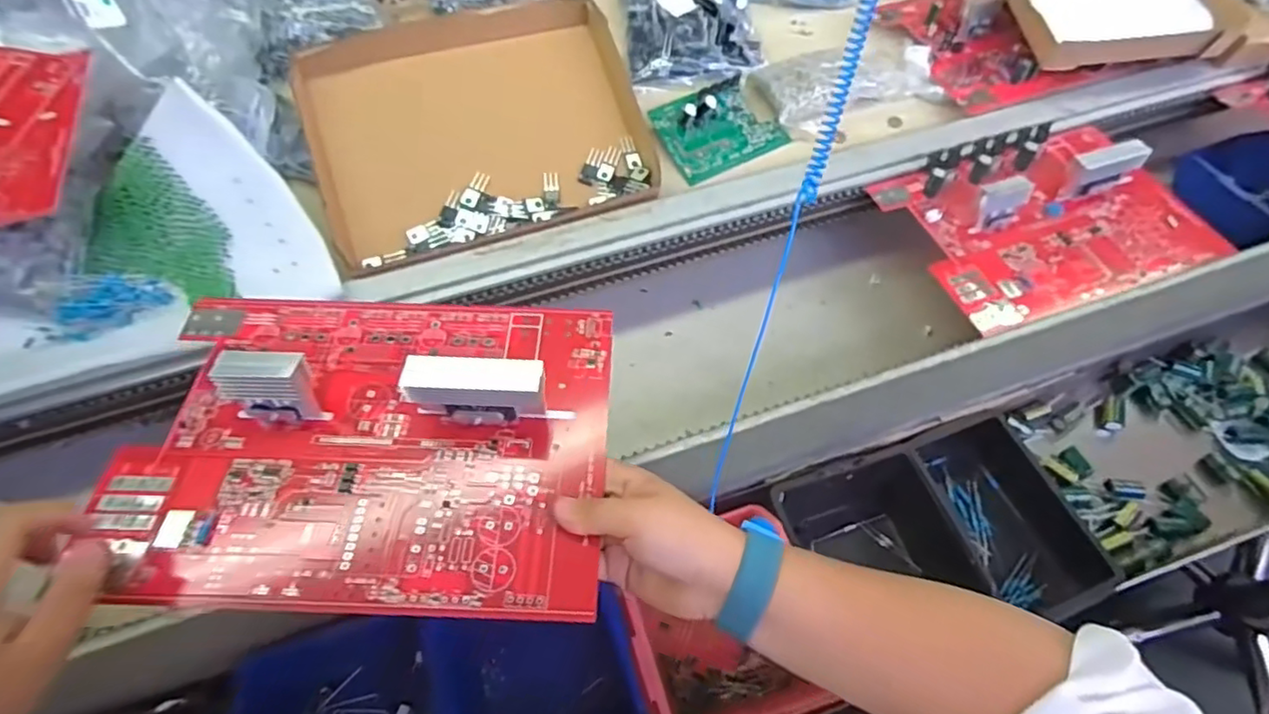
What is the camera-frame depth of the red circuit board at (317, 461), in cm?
36.1
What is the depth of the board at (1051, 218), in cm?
60.9
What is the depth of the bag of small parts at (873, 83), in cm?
71.2
